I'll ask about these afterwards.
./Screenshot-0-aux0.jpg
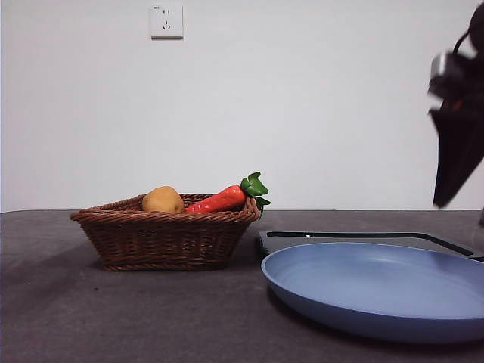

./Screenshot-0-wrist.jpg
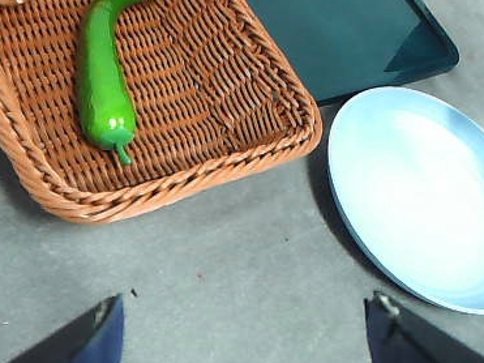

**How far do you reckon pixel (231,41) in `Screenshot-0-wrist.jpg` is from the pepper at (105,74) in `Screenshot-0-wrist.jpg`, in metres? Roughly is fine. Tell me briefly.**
About 0.10 meters apart.

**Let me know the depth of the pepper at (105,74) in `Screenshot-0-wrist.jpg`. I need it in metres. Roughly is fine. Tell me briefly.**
Estimated at 0.36 meters.

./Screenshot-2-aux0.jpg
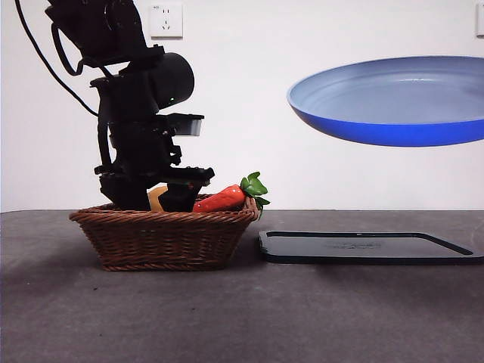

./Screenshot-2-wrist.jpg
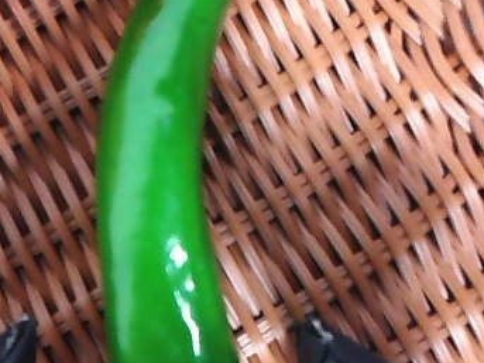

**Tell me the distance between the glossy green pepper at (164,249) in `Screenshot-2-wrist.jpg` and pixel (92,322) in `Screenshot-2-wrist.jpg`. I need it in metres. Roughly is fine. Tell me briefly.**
About 0.03 meters apart.

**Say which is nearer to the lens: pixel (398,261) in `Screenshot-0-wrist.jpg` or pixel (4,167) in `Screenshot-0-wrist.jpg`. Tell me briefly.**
Should be pixel (4,167) in `Screenshot-0-wrist.jpg`.

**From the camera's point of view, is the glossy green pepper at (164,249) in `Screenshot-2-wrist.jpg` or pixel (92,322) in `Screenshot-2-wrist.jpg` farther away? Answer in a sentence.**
Pixel (92,322) in `Screenshot-2-wrist.jpg` lies farther out.

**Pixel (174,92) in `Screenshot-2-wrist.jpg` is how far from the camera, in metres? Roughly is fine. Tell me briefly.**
0.13 meters or so.

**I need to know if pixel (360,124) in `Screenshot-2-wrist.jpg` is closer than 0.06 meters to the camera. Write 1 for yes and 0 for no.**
0

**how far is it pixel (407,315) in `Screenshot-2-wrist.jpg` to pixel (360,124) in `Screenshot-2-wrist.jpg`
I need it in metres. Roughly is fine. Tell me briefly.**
Estimated: 0.04 meters.

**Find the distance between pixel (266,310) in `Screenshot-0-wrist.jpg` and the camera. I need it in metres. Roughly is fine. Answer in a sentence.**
It's 0.37 meters away.

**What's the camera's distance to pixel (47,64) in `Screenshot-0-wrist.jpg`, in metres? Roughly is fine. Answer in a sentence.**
The depth is 0.39 meters.

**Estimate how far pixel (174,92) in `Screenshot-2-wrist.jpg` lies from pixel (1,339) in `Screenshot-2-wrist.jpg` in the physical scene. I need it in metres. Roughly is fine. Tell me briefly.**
Somewhere around 0.06 meters.

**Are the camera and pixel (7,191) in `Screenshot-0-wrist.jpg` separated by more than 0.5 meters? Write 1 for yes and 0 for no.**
0

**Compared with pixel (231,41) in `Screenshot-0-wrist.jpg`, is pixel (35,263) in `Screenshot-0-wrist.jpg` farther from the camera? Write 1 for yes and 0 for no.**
0

